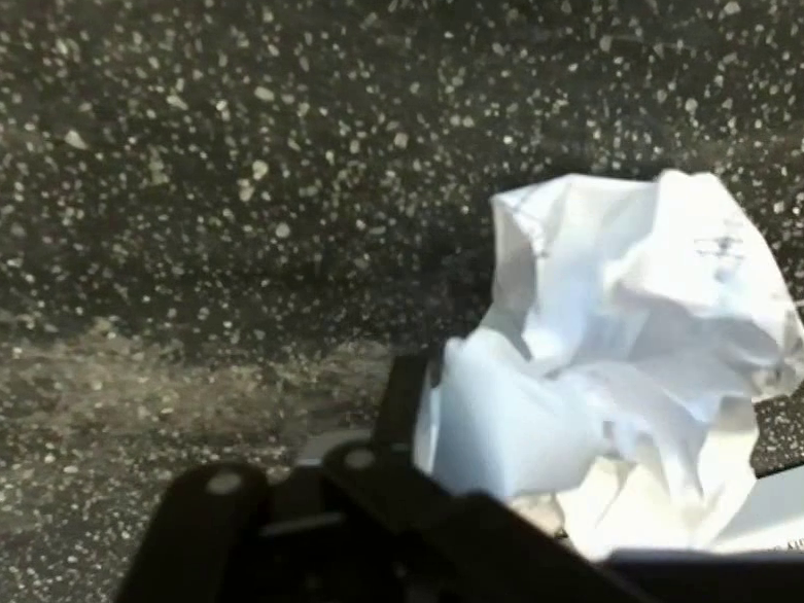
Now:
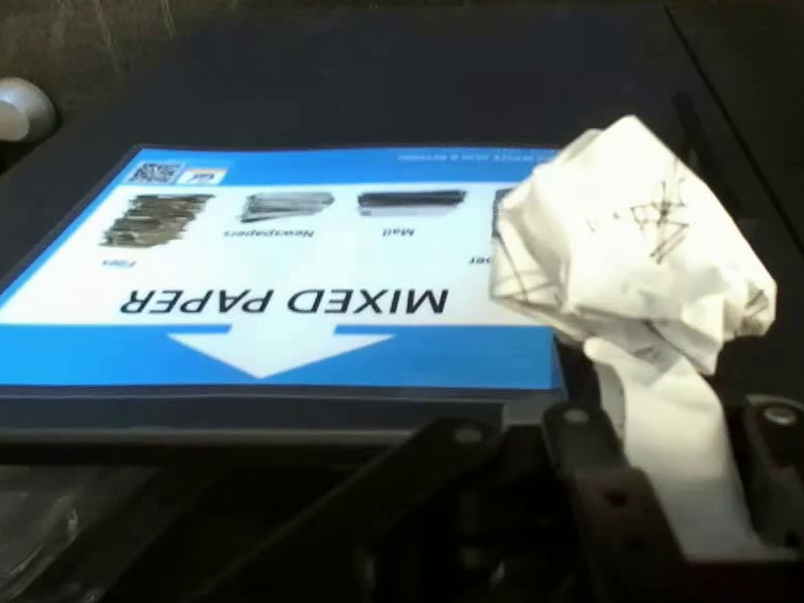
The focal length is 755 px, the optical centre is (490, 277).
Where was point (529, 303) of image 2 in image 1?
moved
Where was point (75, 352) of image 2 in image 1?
out of view
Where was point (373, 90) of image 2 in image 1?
out of view
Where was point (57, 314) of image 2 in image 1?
out of view
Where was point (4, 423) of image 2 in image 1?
out of view
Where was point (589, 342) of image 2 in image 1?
moved
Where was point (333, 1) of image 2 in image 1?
out of view
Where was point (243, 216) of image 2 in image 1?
out of view
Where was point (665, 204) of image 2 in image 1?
moved
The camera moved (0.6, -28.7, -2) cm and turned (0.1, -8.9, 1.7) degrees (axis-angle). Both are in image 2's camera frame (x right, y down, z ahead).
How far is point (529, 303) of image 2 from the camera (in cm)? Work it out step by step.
In image 1: it moved, so can't triangulate
Depth ~ 15.3 cm
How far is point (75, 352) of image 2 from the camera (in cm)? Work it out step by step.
In image 1: out of view, so can't triangulate
Depth ~ 31.2 cm
